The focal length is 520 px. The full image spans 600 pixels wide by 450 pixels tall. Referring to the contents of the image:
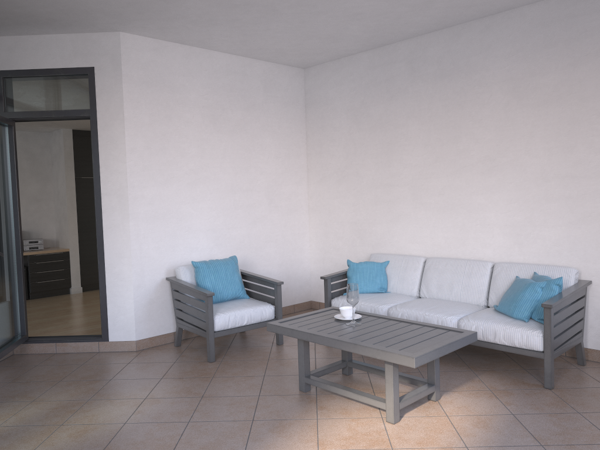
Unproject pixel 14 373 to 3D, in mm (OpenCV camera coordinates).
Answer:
(-2353, 1223, 4280)

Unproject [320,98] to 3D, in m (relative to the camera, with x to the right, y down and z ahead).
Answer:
(0.24, -1.47, 6.05)

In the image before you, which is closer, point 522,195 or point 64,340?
point 522,195

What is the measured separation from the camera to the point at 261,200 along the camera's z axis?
5.80m

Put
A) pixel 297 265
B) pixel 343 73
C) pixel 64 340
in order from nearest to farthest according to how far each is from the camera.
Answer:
1. pixel 64 340
2. pixel 343 73
3. pixel 297 265

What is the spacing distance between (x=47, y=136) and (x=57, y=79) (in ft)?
15.1

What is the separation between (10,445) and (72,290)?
590cm

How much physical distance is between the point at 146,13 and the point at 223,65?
1277 millimetres

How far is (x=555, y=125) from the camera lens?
165 inches

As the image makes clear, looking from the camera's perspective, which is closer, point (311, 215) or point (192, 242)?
point (192, 242)

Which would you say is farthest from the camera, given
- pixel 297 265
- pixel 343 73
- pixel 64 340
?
pixel 297 265

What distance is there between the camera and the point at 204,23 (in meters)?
4.51

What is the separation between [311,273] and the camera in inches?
250

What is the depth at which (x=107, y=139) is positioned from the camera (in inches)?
185

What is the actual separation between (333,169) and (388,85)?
1145 mm

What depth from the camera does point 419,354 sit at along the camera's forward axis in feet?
9.55

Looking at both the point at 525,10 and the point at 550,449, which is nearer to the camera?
the point at 550,449

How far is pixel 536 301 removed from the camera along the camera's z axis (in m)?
3.82

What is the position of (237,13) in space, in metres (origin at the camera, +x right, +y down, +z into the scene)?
(-0.51, -1.74, 4.29)

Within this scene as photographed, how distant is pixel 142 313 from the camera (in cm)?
484

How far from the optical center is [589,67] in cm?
400

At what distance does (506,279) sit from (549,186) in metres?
0.84

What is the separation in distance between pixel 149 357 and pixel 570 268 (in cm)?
357
